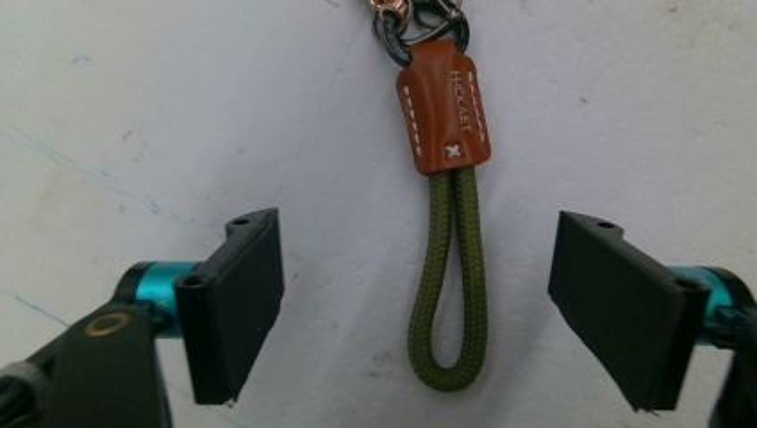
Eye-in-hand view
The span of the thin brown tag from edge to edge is 2.2 centimeters.
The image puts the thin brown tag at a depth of 11.2 centimeters.
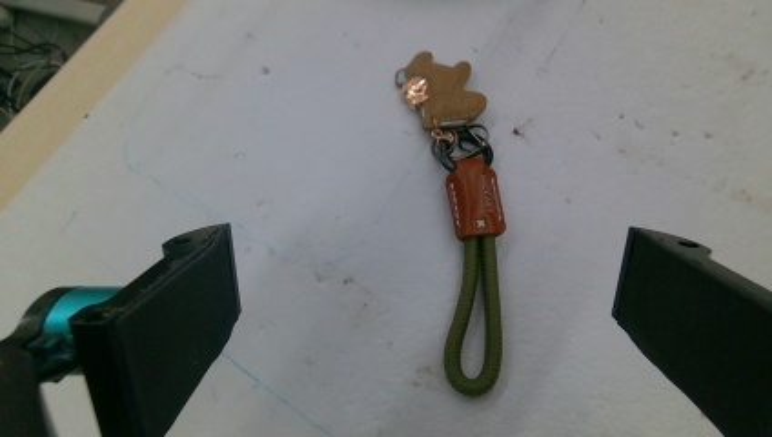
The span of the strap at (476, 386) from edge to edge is 1.9 centimeters.
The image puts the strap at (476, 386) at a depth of 16.1 centimeters.
